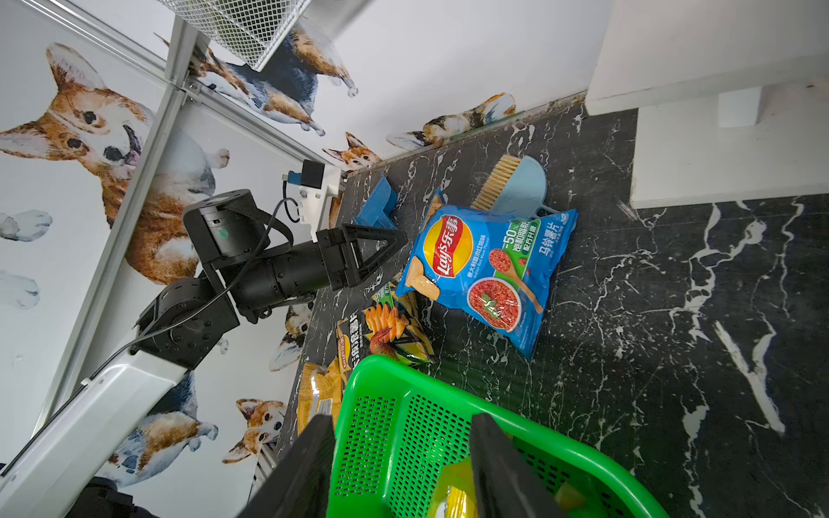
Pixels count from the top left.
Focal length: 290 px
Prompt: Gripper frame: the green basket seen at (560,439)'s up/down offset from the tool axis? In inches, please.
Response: down by 5.4 in

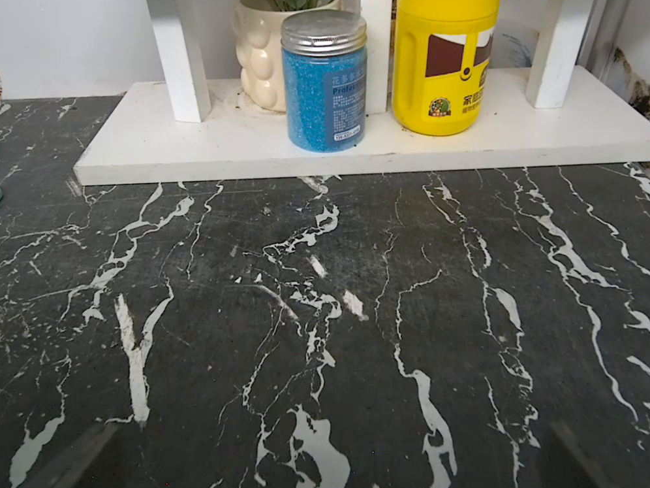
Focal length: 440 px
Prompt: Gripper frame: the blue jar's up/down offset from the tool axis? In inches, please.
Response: up by 0.4 in

